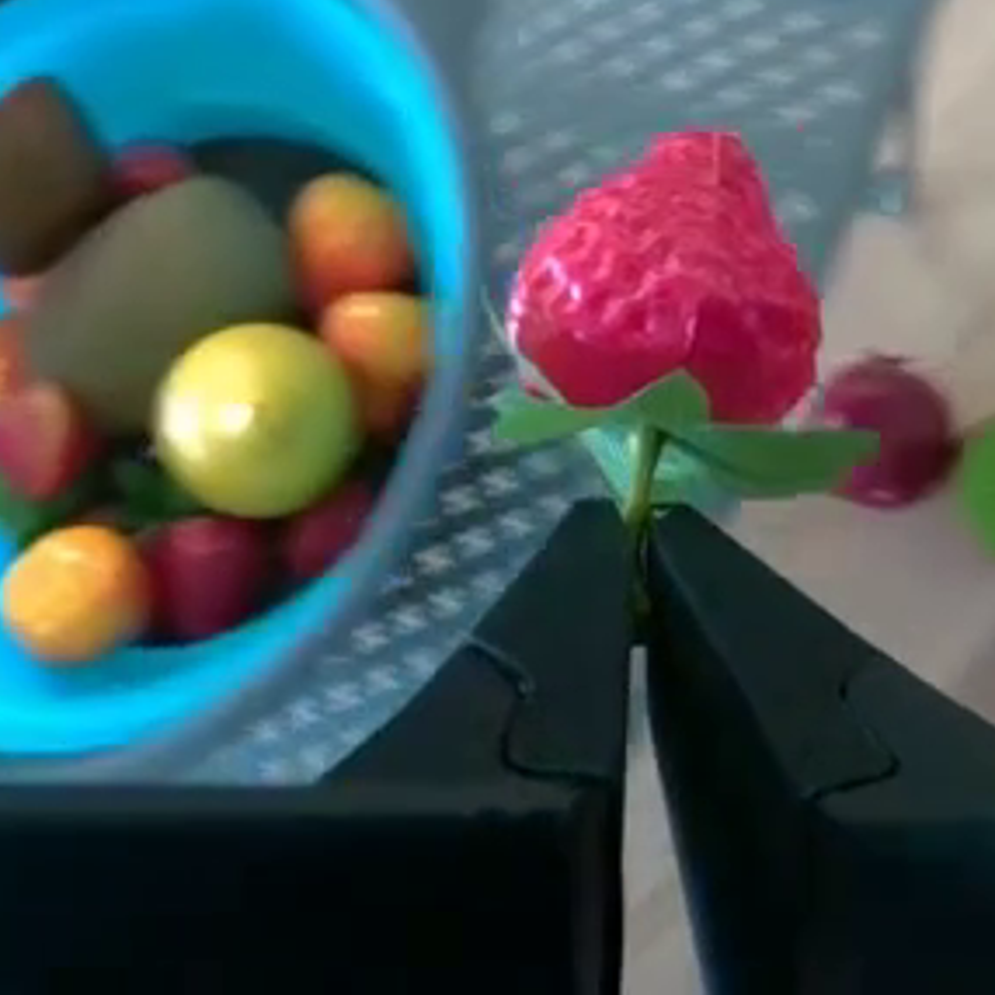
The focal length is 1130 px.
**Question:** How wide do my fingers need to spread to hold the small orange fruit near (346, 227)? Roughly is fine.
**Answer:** 1 inch

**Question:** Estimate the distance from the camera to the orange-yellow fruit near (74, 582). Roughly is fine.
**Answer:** 10 inches

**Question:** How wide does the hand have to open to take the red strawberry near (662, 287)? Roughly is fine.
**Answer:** 1 inch

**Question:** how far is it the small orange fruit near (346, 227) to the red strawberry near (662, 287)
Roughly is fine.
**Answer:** 7 inches

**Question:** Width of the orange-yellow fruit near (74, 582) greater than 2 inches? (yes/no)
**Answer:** no

